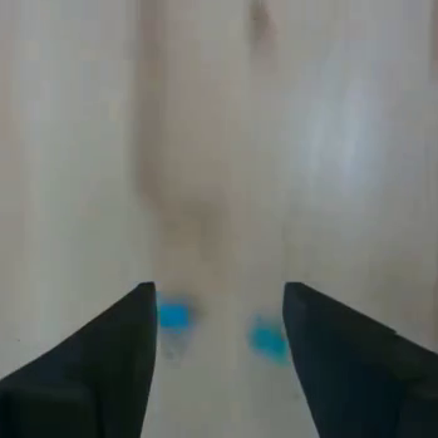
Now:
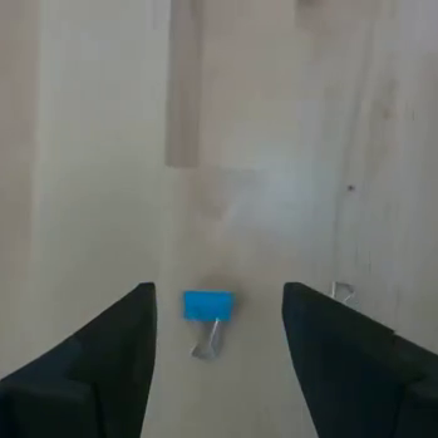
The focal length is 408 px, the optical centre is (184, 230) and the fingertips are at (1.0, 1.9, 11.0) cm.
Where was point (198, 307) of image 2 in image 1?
[165, 317]
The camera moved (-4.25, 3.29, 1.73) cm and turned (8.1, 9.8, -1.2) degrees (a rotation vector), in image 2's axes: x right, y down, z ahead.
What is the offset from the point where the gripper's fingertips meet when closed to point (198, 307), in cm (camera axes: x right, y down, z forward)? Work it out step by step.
In image 1: (165, 317)
Lens distortion: small
Without the rotation = (165, 317) rotated by (-8.1, -9.8, 1.2) degrees = (89, 381)
Disparity in x = 89 - 198 = -109 px
Pixels from centre = 89 - 184 = -95 px
Depth = (focal length * move right - pixels from centre * move ahead) / disparity = (408 * (-4.25) - (-95) * 1.73) / (-109) = (-1734 - (-164.35)) / (-109) = -1569.65 / (-109) = 14.4 cm
Right of the camera = (x - centre x) * depth / focal length = (198 - 184) * 14.4 / 408 = 0.5 cm
Down from the camera = (y - centre y) * depth / focal length = (307 - 230) * 14.4 / 408 = 2.7 cm
Offset = (right, down, depth) - fingertips = (0.5, 2.7, 14.4) - (1.0, 1.9, 11.0) = (-0.5, 0.8, 3.4) cm
If I closed now, would that point be between the fingertips? no
